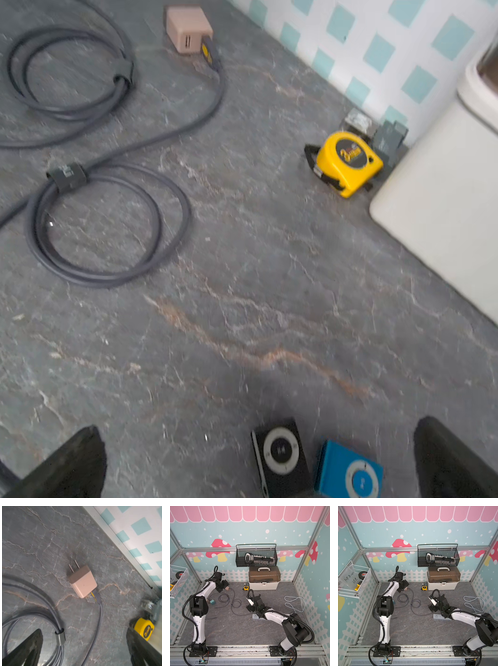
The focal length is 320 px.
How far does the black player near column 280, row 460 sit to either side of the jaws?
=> Estimate: 1.5 cm right.
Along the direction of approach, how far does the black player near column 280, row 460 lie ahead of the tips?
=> It's 6.1 cm.
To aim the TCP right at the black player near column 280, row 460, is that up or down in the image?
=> Move the hand down.
